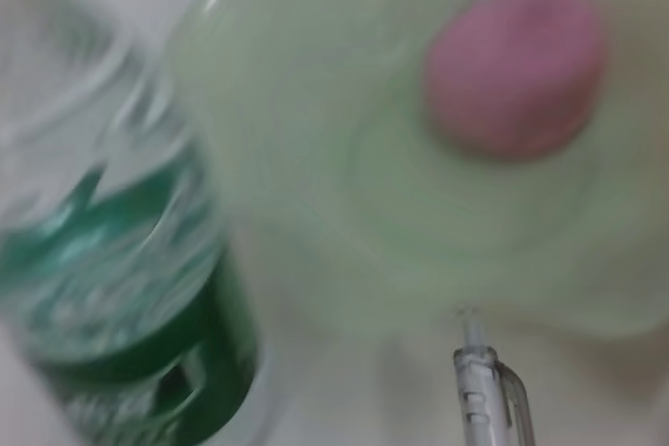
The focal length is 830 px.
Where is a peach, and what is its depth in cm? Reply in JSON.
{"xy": [519, 68], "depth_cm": 28.1}
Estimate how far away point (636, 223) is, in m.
0.27
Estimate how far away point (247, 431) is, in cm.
24.0
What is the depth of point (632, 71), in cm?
30.6
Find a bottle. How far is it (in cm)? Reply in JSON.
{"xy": [102, 251], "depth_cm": 16.9}
